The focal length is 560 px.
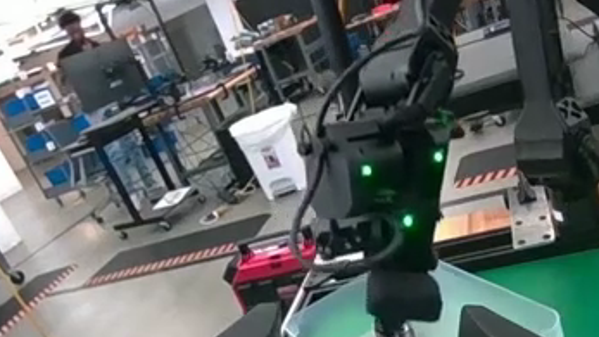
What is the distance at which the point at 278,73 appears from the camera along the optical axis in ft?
17.79

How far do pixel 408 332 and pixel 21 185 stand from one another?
6.20 metres

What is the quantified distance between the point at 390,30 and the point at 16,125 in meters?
5.97

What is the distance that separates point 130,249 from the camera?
4440mm

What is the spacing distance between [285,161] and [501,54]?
3.03m

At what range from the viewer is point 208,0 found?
5.73 meters

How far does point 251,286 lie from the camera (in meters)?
2.23

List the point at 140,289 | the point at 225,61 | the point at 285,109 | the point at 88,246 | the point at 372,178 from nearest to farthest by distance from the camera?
the point at 372,178
the point at 140,289
the point at 285,109
the point at 88,246
the point at 225,61

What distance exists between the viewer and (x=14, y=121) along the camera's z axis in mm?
5709

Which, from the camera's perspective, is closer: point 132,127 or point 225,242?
point 225,242

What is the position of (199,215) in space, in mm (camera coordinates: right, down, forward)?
(-815, 388, 4603)

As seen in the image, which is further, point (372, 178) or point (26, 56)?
point (26, 56)

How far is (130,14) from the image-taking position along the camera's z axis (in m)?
5.65

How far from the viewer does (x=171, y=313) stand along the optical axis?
308.0 centimetres

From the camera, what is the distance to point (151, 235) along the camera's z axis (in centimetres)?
458.4

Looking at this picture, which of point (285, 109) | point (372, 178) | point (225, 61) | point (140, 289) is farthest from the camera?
point (225, 61)

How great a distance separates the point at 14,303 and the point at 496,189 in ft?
11.79

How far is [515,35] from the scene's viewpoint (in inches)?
23.43

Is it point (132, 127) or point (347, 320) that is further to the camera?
point (132, 127)

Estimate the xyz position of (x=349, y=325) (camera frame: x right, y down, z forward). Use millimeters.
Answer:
(61, 192, 665)

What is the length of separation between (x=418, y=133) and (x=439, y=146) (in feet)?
0.07

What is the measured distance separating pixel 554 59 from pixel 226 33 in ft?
17.91

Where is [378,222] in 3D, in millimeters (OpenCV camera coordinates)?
(67, 46, 468)
